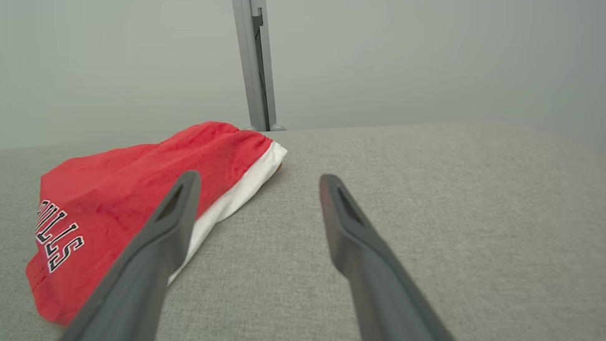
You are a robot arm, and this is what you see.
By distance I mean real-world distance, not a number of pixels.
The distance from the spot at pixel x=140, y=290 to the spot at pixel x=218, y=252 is 18 cm.
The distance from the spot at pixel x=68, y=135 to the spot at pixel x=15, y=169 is 46 cm.
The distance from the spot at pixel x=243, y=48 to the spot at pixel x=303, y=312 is 59 cm.
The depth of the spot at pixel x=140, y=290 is 6 cm.
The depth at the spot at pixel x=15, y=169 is 38 cm.
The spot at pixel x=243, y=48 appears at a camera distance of 65 cm.
